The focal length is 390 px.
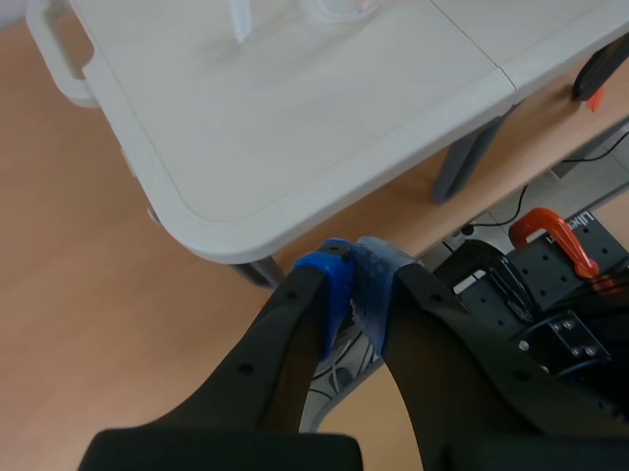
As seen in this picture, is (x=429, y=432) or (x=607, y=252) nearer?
(x=429, y=432)

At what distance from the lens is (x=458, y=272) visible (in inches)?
18.55

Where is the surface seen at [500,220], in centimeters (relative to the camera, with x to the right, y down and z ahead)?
(59.7, -7.6, 126.0)

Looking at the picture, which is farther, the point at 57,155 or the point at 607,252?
the point at 57,155

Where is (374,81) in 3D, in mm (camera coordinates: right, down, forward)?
(44, -124, 296)

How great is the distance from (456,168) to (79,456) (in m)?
0.545

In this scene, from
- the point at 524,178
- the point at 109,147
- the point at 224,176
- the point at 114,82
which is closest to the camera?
the point at 224,176

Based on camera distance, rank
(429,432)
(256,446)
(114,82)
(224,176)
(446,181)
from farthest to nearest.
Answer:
(446,181) → (114,82) → (224,176) → (429,432) → (256,446)

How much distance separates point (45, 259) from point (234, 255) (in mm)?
410

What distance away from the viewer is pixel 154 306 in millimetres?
499

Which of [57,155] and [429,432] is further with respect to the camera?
[57,155]

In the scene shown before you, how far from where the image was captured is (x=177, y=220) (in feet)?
0.888

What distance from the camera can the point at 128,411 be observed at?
46.5 centimetres

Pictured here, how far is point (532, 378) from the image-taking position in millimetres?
64

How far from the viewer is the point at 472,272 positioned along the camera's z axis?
45.3cm

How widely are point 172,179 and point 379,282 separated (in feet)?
0.723

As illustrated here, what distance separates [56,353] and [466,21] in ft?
1.921

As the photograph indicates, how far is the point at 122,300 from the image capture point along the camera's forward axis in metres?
0.505

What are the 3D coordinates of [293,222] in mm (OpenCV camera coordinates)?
(-17, -15, 270)

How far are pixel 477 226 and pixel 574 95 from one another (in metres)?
0.757

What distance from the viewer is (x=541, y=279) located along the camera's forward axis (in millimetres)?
441

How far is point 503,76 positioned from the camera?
0.289 meters

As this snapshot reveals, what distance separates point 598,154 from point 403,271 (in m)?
1.588
